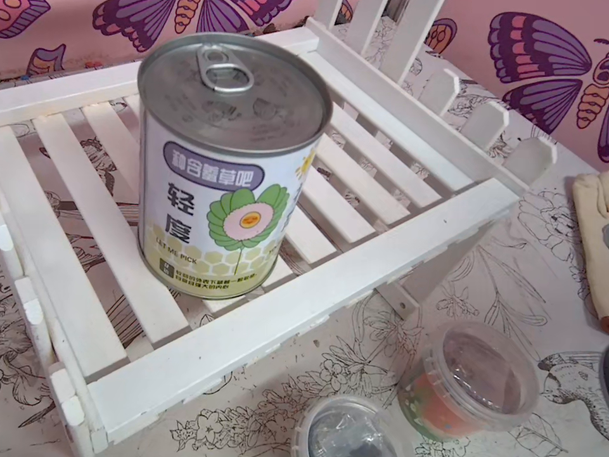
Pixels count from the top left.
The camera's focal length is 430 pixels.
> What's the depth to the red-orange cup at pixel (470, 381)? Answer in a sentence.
The red-orange cup at pixel (470, 381) lies at roughly 0.303m from the camera.
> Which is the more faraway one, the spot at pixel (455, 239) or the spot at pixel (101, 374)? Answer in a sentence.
Comparing the spot at pixel (455, 239) with the spot at pixel (101, 374), the object at greater depth is the spot at pixel (455, 239).
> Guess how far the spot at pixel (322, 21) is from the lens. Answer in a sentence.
The camera sees the spot at pixel (322, 21) at a depth of 0.375m.
